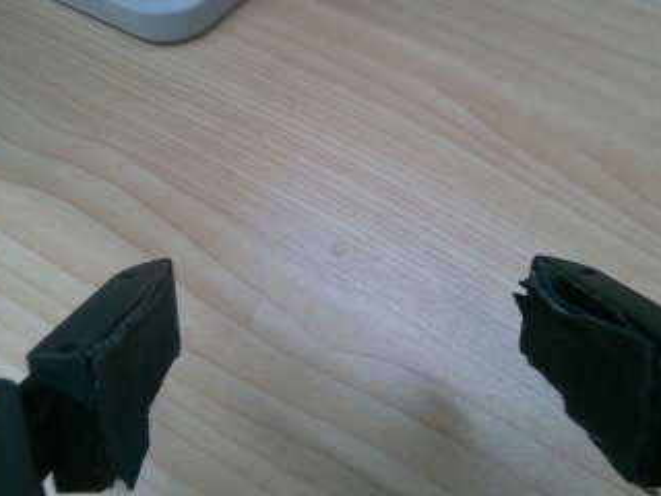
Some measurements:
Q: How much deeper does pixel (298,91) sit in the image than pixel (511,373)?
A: 5 centimeters
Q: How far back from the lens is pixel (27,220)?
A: 14 centimeters
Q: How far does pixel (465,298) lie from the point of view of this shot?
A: 14 centimeters
